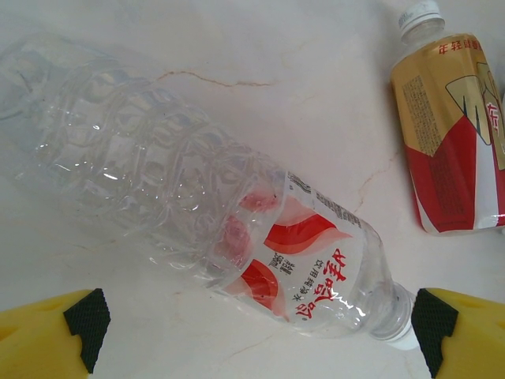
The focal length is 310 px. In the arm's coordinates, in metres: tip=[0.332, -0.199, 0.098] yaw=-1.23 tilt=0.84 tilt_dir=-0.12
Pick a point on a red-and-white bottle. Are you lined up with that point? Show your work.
Red-and-white bottle: pixel (237, 229)
Where the gripper would land if lowered vertically: (212, 297)
Error right in the image ≈ 0.002 m
Error up in the image ≈ 0.026 m
Image right, in the arm's axes = (cos(yaw), sin(yaw)) = (cos(-1.23), sin(-1.23)) = (0.334, -0.942)
Image up, in the arm's axes = (-sin(yaw), cos(yaw)) = (0.942, 0.334)
Move = error right × image right + error up × image up = 0.002 × (0.334, -0.942) + 0.026 × (0.942, 0.334) = (0.025, 0.007) m
Goal = tip + move = (0.332, -0.199) + (0.025, 0.007) = (0.357, -0.192) m
Distance to move = √(0.025² + 0.007²) = 0.026 m
Lined up (within 0.02 m)? 0.026 ≥ 0.02, so no
